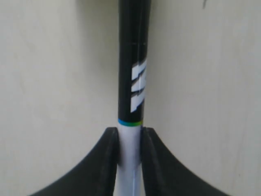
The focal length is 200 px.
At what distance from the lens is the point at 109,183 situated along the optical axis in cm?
7.5

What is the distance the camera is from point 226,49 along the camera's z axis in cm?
13.1

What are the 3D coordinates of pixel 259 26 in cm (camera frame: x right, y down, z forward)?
(7.9, -3.8, 12.3)

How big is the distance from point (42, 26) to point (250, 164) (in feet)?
0.622

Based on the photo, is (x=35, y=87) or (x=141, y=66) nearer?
(x=141, y=66)

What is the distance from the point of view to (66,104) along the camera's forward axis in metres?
0.174

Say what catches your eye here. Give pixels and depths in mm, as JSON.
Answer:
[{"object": "white barrel", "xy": [130, 157], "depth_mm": 110}, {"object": "black cap", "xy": [134, 61], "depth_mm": 98}]

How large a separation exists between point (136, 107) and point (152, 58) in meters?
0.052

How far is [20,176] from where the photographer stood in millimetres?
217

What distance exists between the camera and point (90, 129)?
6.95 inches

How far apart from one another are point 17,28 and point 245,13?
16.4 centimetres

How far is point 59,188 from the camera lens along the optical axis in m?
0.061

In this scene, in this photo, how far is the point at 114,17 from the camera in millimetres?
141

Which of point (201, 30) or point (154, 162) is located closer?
point (154, 162)

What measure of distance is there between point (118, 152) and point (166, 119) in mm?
58

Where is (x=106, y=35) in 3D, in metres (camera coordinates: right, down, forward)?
(-0.017, -0.039, 0.146)

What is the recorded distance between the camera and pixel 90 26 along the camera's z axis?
0.484 feet

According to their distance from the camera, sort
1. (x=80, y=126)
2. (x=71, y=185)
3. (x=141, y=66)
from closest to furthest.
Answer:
(x=71, y=185)
(x=141, y=66)
(x=80, y=126)
